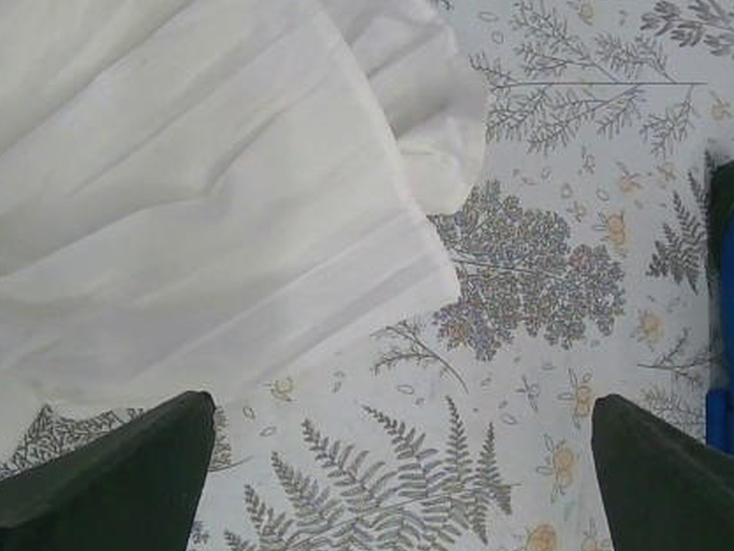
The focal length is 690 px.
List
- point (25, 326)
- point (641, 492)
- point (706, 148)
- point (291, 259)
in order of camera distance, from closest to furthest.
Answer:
1. point (641, 492)
2. point (25, 326)
3. point (291, 259)
4. point (706, 148)

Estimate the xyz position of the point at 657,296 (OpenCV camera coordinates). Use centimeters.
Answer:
(16.6, 1.2, 38.0)

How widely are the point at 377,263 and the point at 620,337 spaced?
15.9 centimetres

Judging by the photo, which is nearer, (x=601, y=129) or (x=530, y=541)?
(x=530, y=541)

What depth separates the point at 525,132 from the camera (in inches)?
14.02

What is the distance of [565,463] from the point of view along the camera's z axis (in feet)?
1.152

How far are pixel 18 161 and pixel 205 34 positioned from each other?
0.080 meters

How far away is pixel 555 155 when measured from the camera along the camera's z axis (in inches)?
14.23

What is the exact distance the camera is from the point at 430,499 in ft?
1.061

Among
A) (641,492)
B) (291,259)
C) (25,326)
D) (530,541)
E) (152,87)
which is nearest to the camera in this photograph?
(641,492)

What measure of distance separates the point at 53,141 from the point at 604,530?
32.1 centimetres

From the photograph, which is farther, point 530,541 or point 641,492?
point 530,541

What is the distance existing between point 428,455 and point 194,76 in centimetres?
19.5

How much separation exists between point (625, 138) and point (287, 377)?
0.230 m

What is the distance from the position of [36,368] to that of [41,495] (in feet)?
0.519

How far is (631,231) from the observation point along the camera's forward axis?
376 mm

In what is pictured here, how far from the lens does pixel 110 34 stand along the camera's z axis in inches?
10.28

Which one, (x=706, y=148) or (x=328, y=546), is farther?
(x=706, y=148)

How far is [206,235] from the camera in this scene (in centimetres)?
26.7

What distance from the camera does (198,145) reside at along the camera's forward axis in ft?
0.872

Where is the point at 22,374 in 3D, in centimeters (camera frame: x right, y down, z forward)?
(-11.4, 3.3, 23.3)

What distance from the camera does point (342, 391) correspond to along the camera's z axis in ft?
1.025

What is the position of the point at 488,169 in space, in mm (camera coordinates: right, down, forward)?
(62, -53, 347)
